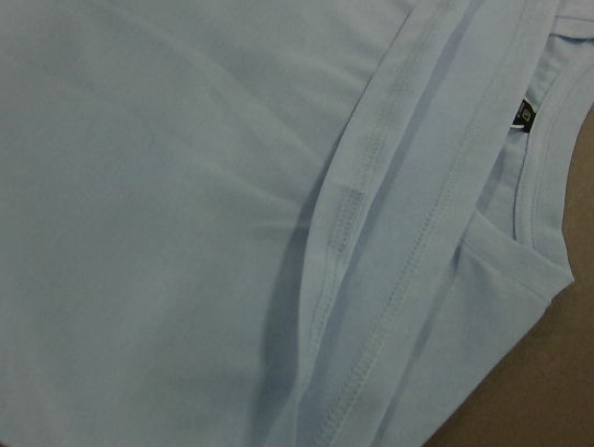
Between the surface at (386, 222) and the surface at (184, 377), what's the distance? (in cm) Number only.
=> 11.3
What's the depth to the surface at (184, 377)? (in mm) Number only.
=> 205
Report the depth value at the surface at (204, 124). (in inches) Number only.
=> 10.1
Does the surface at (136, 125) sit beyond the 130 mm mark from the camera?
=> Yes
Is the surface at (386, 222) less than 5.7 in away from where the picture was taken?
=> No
